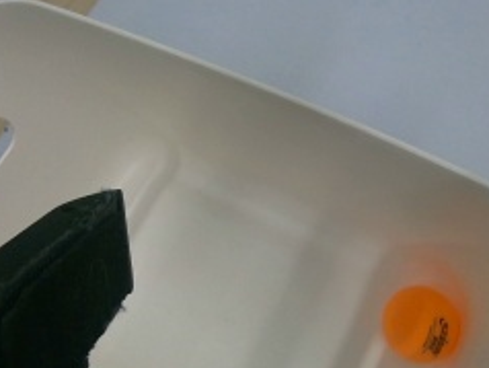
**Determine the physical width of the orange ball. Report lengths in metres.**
0.044

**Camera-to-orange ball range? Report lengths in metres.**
0.255

